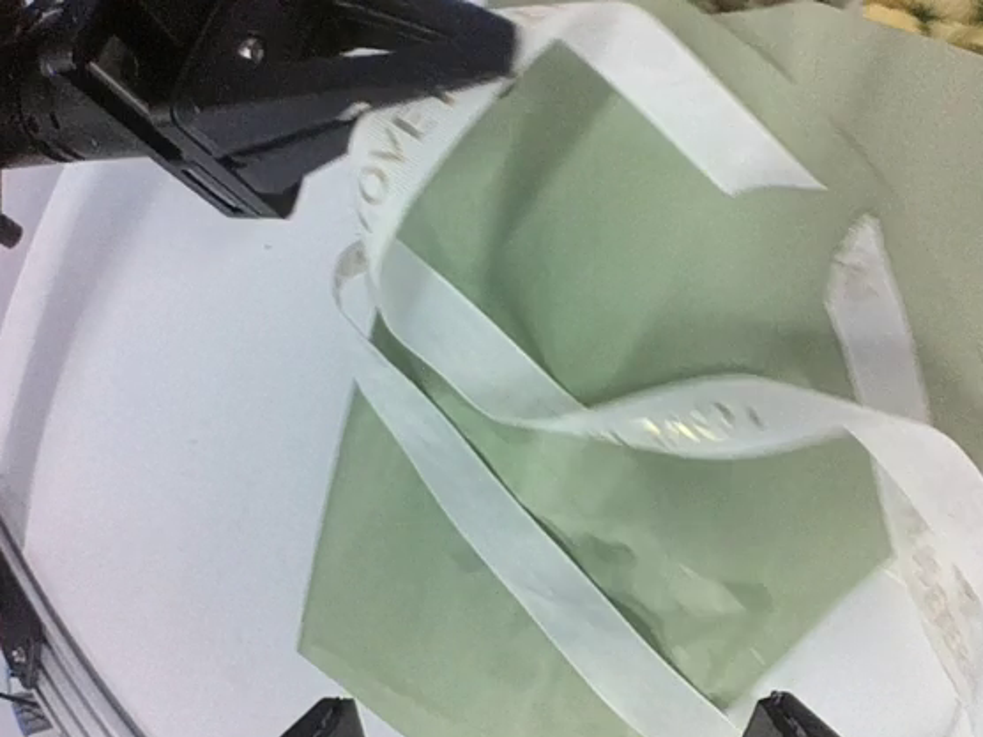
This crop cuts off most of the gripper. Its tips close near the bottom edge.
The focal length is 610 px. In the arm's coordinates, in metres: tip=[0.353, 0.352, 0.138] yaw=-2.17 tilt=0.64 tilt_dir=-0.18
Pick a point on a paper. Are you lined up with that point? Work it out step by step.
Paper: pixel (584, 265)
Where the gripper would land if it went straight down: (648, 616)
Error right in the image ~ -0.018 m
Error up in the image ~ 0.116 m
Image right, in the arm's axes = (cos(yaw), sin(yaw)) = (cos(-2.17), sin(-2.17)) = (-0.564, -0.826)
Image up, in the arm's axes = (-sin(yaw), cos(yaw)) = (0.826, -0.564)
Move = error right * image right + error up * image up = -0.018 * (-0.564, -0.826) + 0.116 * (0.826, -0.564) = (0.106, -0.051) m
Target = tip + move = (0.353, 0.352) + (0.106, -0.051) = (0.459, 0.301) m
Length of the move = sqrt(0.106**2 + (-0.051)**2) = 0.118 m
Lined up (within 0.02 m)? 0.118 >= 0.02, so no
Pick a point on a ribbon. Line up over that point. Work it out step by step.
Ribbon: pixel (708, 416)
Where the gripper would land if it went straight down: (648, 616)
Error right in the image ~ 0.021 m
Error up in the image ~ 0.064 m
Image right, in the arm's axes = (cos(yaw), sin(yaw)) = (cos(-2.17), sin(-2.17)) = (-0.564, -0.826)
Image up, in the arm's axes = (-sin(yaw), cos(yaw)) = (0.826, -0.564)
Move = error right * image right + error up * image up = 0.021 * (-0.564, -0.826) + 0.064 * (0.826, -0.564) = (0.041, -0.053) m
Target = tip + move = (0.353, 0.352) + (0.041, -0.053) = (0.394, 0.299) m
Length of the move = sqrt(0.041**2 + (-0.053)**2) = 0.067 m
Lined up before the move (within 0.02 m)? 0.067 >= 0.02, so no
